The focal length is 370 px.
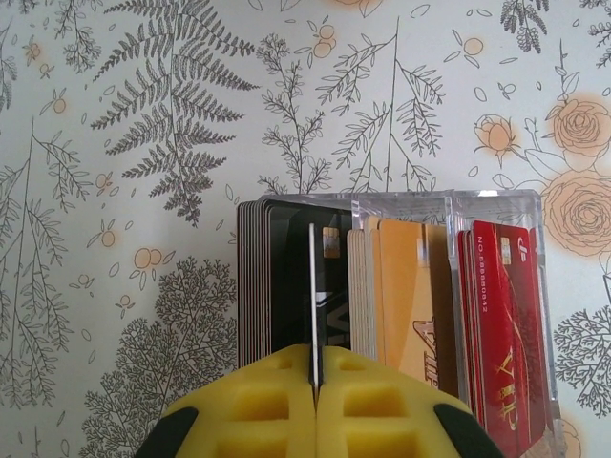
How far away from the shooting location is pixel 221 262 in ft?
0.643

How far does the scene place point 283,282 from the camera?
0.117 m

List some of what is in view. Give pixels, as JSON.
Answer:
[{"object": "clear plastic rack", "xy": [401, 199]}]

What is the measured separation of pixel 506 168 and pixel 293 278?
0.411 ft

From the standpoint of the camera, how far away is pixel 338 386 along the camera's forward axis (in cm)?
7.0

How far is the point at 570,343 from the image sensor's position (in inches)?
6.57

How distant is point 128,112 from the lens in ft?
0.703

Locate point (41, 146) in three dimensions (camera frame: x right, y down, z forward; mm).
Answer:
(-160, -50, 221)

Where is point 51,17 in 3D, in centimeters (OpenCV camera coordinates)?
(-16.1, -13.2, 23.0)

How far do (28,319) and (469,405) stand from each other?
0.757ft

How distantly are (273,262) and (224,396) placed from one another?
0.053 m

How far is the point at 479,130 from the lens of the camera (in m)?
0.183

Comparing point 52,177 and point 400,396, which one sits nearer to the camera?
point 400,396

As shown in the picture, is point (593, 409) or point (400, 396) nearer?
point (400, 396)

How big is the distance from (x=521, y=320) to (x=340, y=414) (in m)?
0.119

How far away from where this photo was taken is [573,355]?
0.545ft

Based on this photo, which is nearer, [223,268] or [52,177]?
[223,268]

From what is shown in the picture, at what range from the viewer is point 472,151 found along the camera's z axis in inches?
7.18
